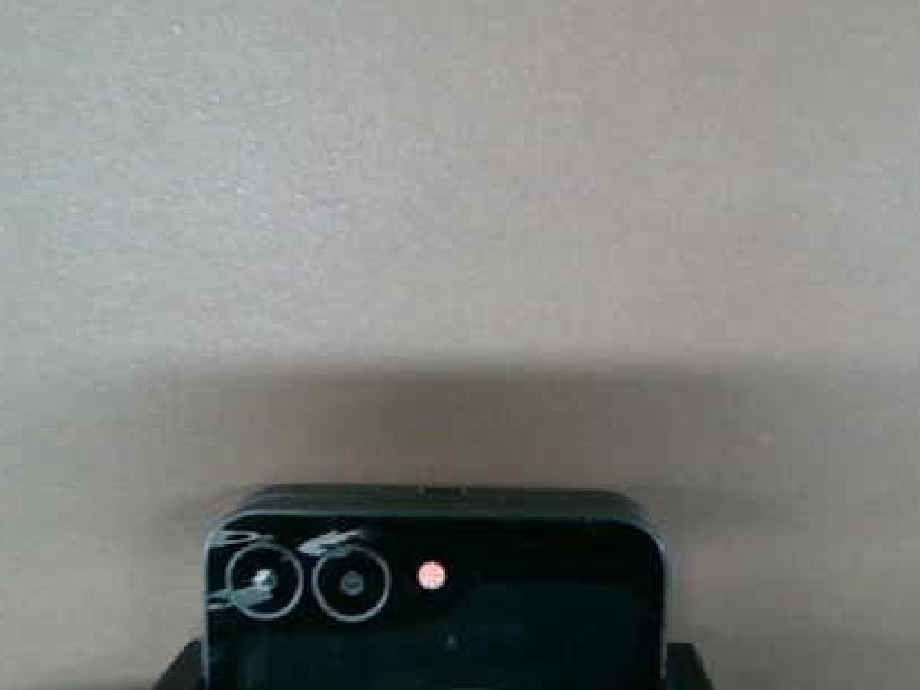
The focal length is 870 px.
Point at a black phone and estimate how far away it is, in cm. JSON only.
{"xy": [435, 657], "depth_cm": 13.3}
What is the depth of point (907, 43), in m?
0.159
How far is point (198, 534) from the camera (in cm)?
15.2
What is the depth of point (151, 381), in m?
0.150
